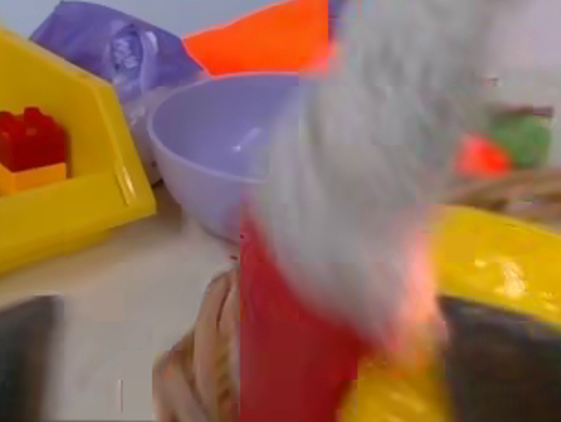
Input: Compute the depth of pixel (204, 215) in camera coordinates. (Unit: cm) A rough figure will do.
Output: I'd estimate 37 cm.
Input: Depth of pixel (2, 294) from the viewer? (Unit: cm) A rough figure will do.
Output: About 34 cm from the camera.
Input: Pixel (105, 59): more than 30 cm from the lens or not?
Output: Yes.
